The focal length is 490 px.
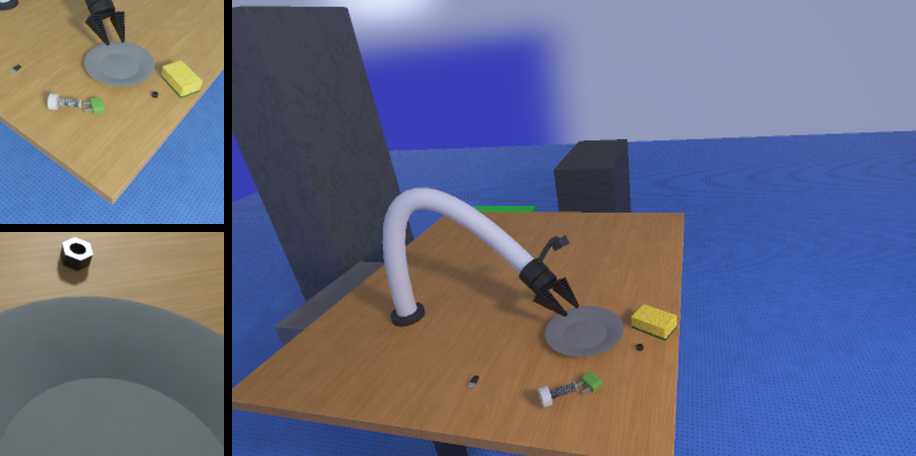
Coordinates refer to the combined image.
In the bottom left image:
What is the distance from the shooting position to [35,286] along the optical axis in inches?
10.73

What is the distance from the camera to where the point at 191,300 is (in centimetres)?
29.8

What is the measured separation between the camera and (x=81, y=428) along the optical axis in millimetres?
218

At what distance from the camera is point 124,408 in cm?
23.2

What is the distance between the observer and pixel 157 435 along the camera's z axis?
0.23 meters

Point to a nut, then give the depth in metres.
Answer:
(76, 250), 0.295 metres
